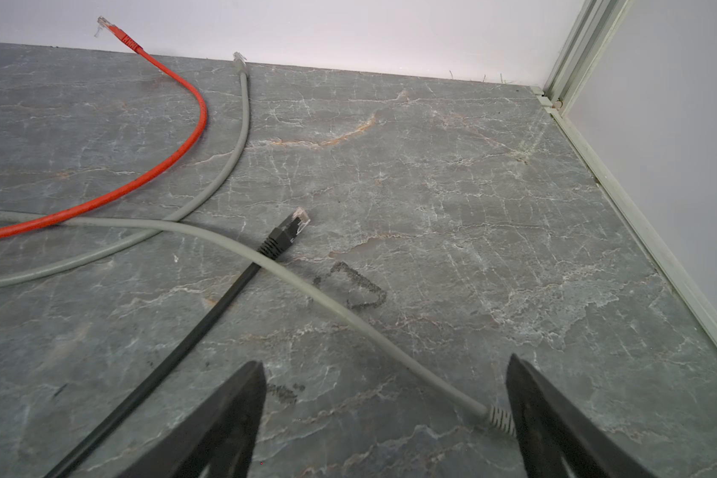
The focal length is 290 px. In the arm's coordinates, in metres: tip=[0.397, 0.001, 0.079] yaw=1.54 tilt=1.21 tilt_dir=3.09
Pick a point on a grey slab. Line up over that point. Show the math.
Grey slab: at (468, 238)
Spot straight below the gripper: (374, 417)
Error right in the picture ~ 0.070 m
Error up in the picture ~ 0.109 m
Picture right, in the arm's axes = (cos(yaw), sin(yaw)) = (cos(1.54), sin(1.54)) = (0.031, 1.000)
Picture up, in the arm's axes = (-sin(yaw), cos(yaw)) = (-1.000, 0.031)
Move = error right * picture right + error up * picture up = 0.070 * (0.031, 1.000) + 0.109 * (-1.000, 0.031) = (-0.107, 0.073) m
New position = tip + move = (0.397, 0.001) + (-0.107, 0.073) = (0.290, 0.074) m
Length of the move = sqrt((-0.107)**2 + 0.073**2) = 0.130 m
Lined up to begin with (within 0.02 m)? 0.130 >= 0.02, so no
